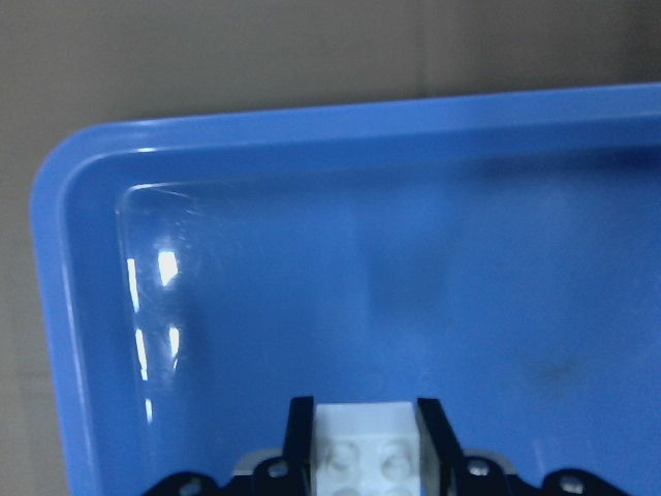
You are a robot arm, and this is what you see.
What is the depth value of the point at <203, 103>?
Answer: 9.0 inches.
Estimate the real-world distance between the point at <546, 25> and the point at <62, 389>.
Answer: 11.1 inches.
In this photo, does the point at <224, 297> lie less than 20 inches from the point the shot was taken from?
Answer: Yes.
For the log: distance between the point at <643, 398> and the point at <581, 111>?
Answer: 6.1 inches.
How far away does the point at <581, 111> sit from the point where this was shot?
Answer: 8.3 inches.
